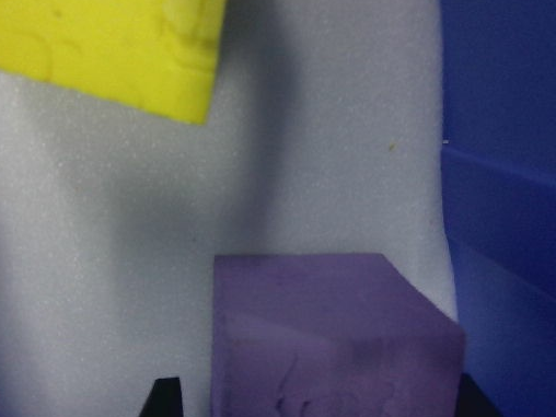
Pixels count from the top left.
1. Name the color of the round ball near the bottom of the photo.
It's a purple block, not a ball.
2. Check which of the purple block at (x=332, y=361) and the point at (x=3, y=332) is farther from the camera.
point at (x=3, y=332)
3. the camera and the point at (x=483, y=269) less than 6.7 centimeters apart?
no
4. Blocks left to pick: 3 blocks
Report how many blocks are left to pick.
3 blocks
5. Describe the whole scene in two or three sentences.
A close-up view looks down on a pale grey, slightly textured surface with a purple block at the bottom and part of a yellow object in the upper left corner. Something smooth and blue runs along the right side. Dark tips, probably of the gripper, show at the bottom edge on either side of the purple block.
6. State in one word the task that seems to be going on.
Picking
